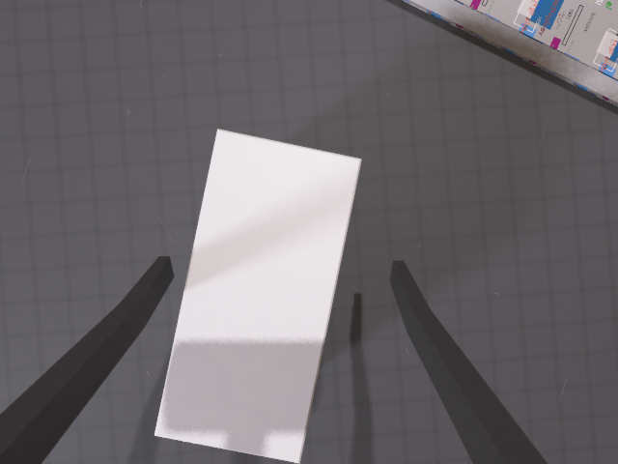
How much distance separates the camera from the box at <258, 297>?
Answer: 128 millimeters
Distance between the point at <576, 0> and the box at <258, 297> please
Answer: 238 millimeters
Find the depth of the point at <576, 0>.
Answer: 188 millimeters
